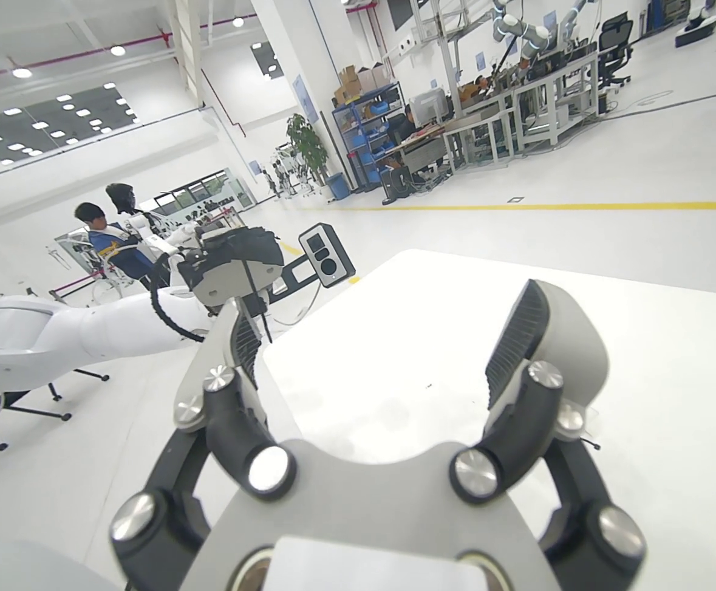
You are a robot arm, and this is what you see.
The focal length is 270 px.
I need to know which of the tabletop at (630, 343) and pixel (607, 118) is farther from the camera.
pixel (607, 118)
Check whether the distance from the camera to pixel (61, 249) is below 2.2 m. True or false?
false
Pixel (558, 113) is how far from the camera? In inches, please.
118.6 in from the camera.
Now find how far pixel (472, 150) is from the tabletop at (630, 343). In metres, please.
They're about 4.250 m apart.
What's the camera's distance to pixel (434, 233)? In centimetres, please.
256.9 cm.
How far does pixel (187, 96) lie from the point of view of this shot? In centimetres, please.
Around 592.3 cm.
